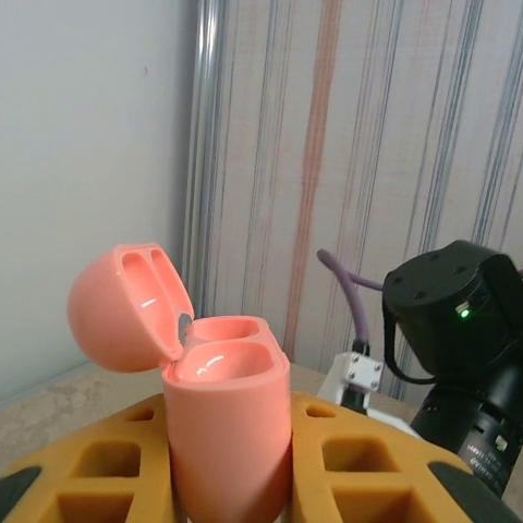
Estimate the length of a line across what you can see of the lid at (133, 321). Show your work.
Physical size ≈ 2.0 cm
Edge pixels: (101, 256), (156, 366)
Size in the image = √((156 - 101)² + (366 - 256)²) = 123 px
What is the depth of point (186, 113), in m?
0.954
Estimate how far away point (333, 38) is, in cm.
75.2
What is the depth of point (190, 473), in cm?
6.4
